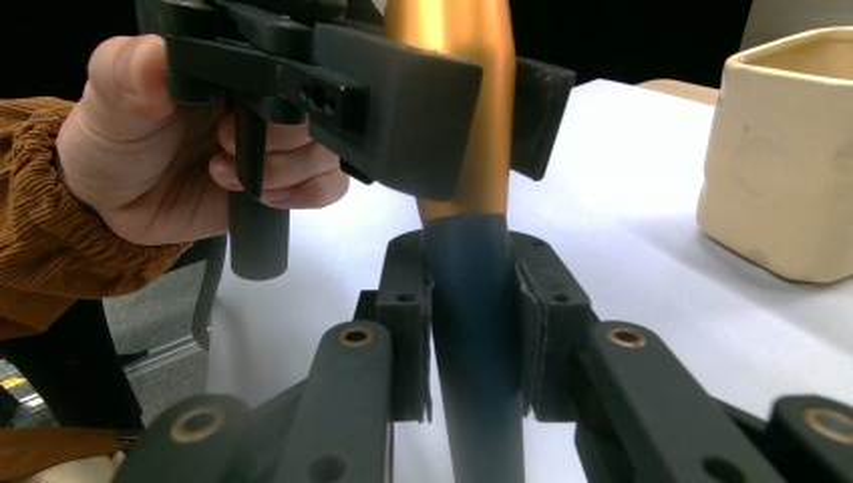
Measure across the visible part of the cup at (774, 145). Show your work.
Real size: about 12.5 cm
Endpoints: (774, 43), (774, 272)
Apparent size = 272 - 43 = 229 px
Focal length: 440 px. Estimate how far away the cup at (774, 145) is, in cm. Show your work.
Distance from the camera = focal length * real size / apparent size = 440 * 12.5 / 229 = 24.0 cm
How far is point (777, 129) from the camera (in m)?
0.208
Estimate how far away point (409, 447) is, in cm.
19.8
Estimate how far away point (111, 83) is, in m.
0.111
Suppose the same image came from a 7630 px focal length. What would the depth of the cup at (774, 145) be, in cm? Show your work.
Distance from the camera = focal length * real size / apparent size = 7630 * 12.5 / 229 = 416.5 cm
